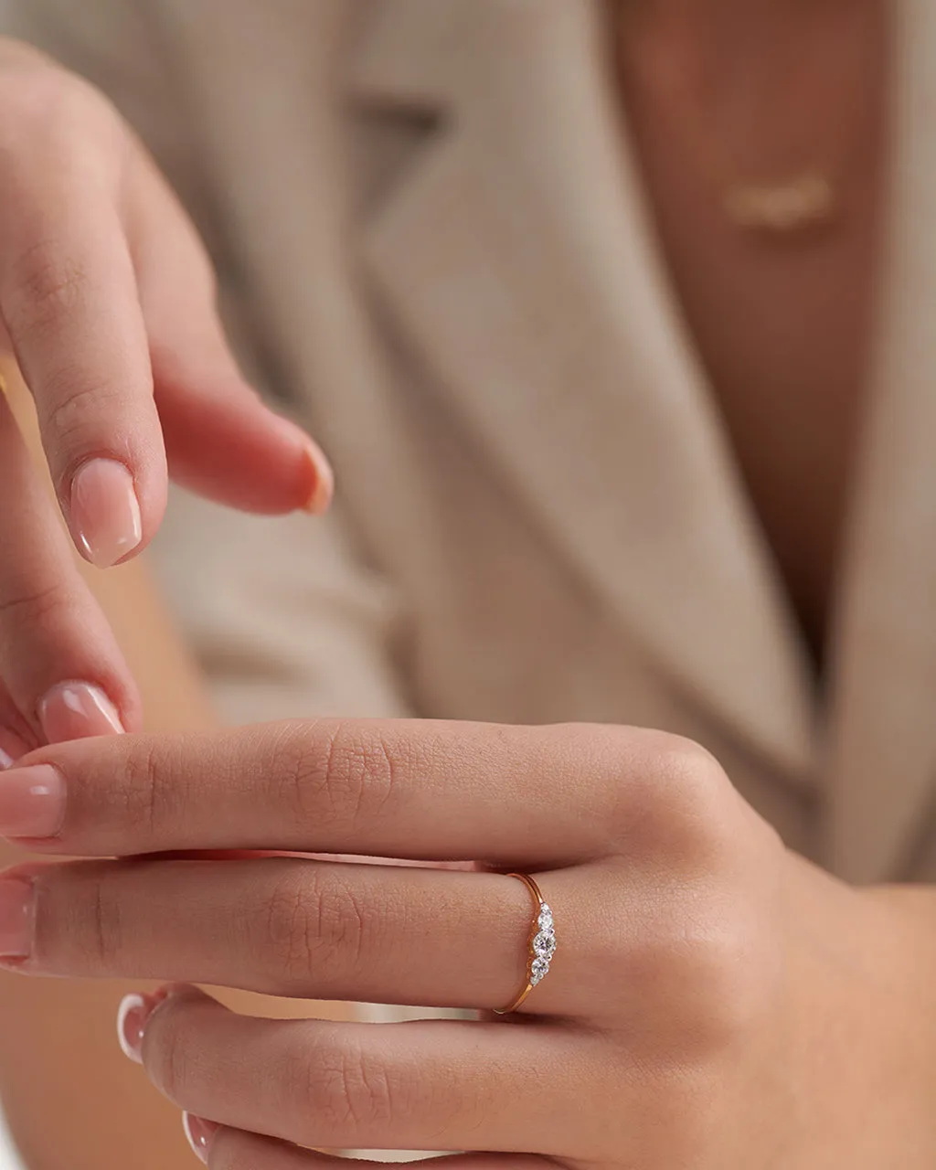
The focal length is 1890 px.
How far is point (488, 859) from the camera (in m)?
0.24
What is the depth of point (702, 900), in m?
0.24
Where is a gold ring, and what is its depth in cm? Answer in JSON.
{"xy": [535, 944], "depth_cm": 22.9}
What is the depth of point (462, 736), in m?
0.24
